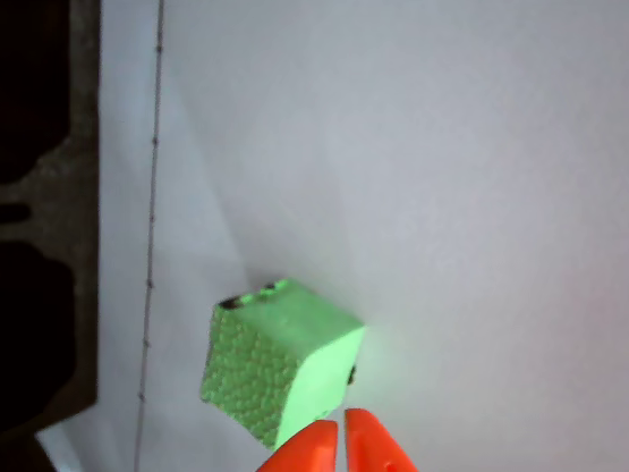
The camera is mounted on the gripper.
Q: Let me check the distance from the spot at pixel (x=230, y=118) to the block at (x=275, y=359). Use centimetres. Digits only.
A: 8.7
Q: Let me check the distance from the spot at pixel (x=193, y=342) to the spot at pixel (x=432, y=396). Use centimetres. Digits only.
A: 11.0
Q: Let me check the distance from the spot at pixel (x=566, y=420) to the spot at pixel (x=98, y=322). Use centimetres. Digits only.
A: 22.5
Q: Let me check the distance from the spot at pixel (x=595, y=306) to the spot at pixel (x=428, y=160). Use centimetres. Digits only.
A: 5.1
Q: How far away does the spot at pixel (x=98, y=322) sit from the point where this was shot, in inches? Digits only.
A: 8.8
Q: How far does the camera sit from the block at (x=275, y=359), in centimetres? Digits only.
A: 10.0
